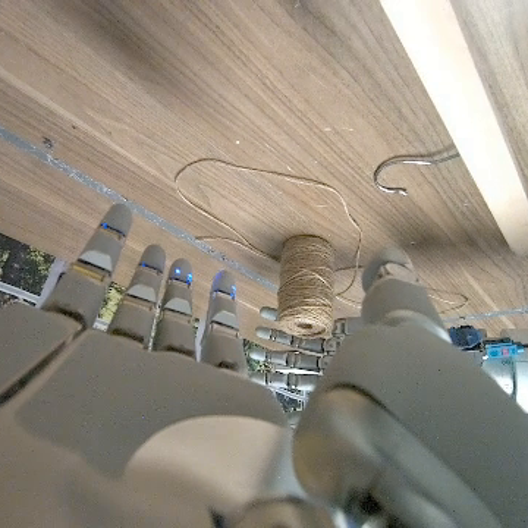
**Question:** How wide is the twine spool, so I know how far to open the claw? Measure in centimetres.
**Answer:** Somewhere near 6.0 centimetres.

**Question:** distance camera the twine spool
Measure in centimetres.
**Answer:** Roughly 37.8 centimetres.

